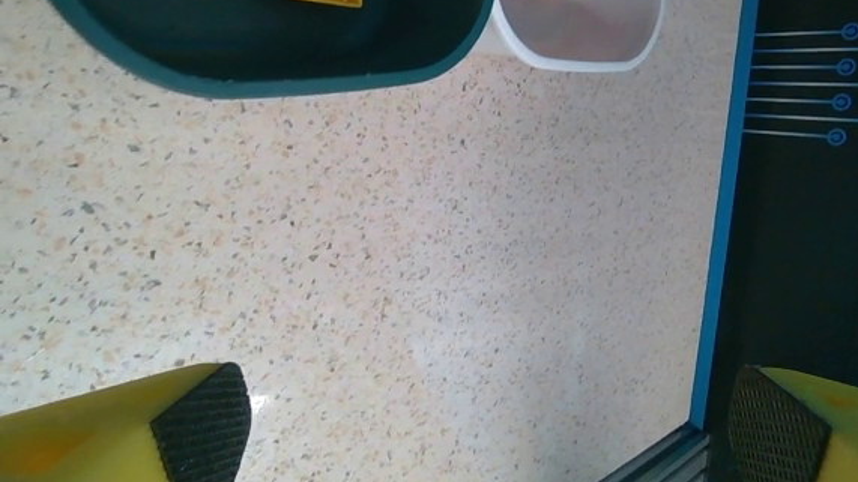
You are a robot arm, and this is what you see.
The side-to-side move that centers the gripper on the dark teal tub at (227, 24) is 0.10 meters left.
